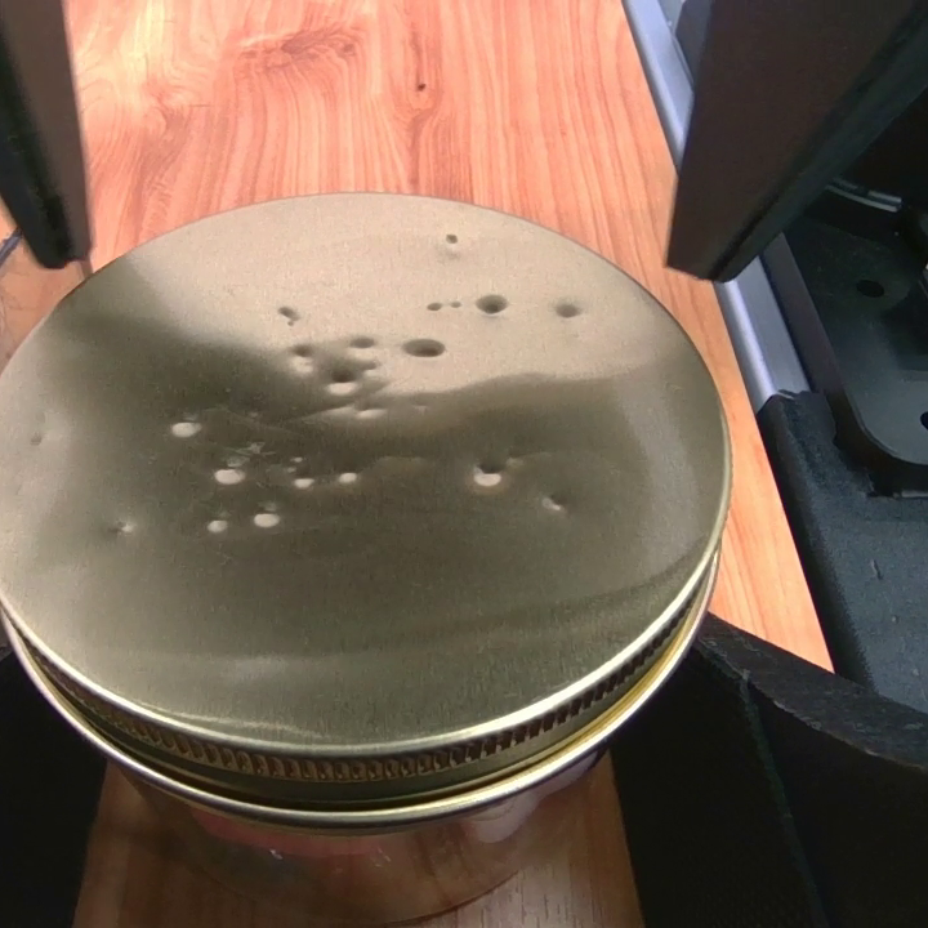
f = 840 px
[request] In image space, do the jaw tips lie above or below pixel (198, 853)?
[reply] above
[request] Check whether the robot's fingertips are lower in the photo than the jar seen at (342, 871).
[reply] no
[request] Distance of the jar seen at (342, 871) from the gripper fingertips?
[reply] 5.8 centimeters
